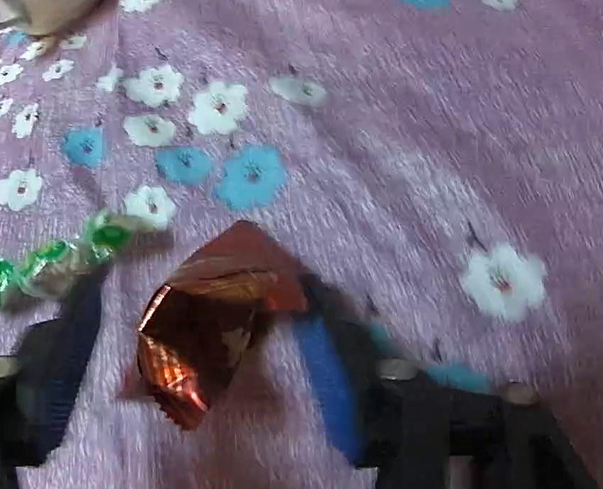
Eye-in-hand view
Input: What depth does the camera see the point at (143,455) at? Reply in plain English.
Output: Estimated at 5 in.
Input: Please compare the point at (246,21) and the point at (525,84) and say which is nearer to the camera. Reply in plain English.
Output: The point at (525,84) is nearer the lens.
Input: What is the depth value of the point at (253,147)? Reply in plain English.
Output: 6 in from the camera.
